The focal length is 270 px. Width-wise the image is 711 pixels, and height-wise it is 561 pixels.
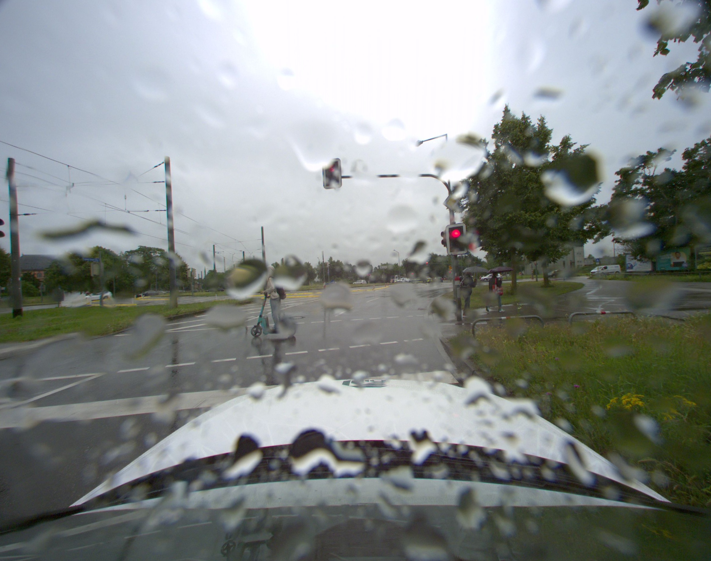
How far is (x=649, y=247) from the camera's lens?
34.8 m

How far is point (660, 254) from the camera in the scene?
107ft

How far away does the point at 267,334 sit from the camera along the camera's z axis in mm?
7128

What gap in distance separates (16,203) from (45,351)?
1551 centimetres

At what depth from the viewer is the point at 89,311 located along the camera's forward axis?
56.6ft

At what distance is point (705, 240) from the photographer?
29.5m

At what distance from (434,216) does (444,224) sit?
45cm

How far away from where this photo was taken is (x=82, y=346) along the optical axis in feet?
21.4

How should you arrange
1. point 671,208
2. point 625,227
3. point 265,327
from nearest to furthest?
point 265,327, point 671,208, point 625,227

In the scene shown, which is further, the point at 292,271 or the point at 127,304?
the point at 127,304

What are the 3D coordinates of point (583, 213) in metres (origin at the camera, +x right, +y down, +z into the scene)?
(17.85, -5.19, 21.33)

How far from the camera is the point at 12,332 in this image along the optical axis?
955 cm

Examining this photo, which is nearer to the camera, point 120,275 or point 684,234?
point 684,234

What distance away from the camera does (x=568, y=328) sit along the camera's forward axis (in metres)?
5.48

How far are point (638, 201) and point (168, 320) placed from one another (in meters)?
52.2

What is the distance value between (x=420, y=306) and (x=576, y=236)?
1623 centimetres

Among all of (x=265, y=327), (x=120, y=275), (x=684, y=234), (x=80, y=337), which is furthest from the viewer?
(x=120, y=275)

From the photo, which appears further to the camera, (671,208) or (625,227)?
(625,227)

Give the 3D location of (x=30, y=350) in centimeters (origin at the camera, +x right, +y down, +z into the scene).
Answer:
(-775, 166, 625)

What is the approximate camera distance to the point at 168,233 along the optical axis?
587 inches

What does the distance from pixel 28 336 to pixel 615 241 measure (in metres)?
53.4

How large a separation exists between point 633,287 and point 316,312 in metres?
22.2

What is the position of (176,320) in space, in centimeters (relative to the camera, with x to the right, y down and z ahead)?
(-734, 163, 1059)
